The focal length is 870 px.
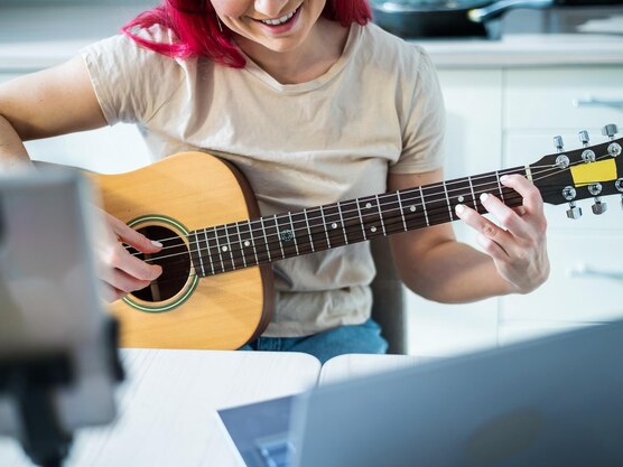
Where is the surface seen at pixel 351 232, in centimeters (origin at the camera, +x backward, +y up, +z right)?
(-119, 0, 5)

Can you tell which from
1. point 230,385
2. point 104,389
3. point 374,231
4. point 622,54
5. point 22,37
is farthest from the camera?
point 22,37

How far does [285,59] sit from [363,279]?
13.8 inches

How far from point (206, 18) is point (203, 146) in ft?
0.60

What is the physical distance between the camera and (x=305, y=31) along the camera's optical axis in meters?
1.16

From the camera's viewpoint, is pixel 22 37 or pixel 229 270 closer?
pixel 229 270

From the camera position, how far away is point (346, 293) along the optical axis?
4.34 ft

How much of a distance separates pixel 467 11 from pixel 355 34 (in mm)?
652

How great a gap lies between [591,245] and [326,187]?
2.70 ft

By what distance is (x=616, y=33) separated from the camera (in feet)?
5.98

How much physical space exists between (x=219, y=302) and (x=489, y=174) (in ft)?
1.35

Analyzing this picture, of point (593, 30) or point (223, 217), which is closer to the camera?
point (223, 217)

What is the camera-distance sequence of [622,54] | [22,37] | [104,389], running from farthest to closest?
[22,37], [622,54], [104,389]

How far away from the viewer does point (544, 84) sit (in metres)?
1.76

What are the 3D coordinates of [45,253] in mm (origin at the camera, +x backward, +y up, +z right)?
(-391, -9, -120)

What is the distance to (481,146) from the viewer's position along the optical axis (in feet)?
5.99

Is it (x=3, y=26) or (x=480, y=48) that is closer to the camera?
(x=480, y=48)

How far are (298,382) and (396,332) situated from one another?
499 millimetres

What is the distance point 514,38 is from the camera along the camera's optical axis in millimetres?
1826

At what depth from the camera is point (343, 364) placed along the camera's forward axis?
36.7 inches

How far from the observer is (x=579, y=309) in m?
1.92

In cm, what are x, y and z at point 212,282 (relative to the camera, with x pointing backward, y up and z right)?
(-122, -7, -14)

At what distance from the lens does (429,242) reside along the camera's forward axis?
1336 millimetres
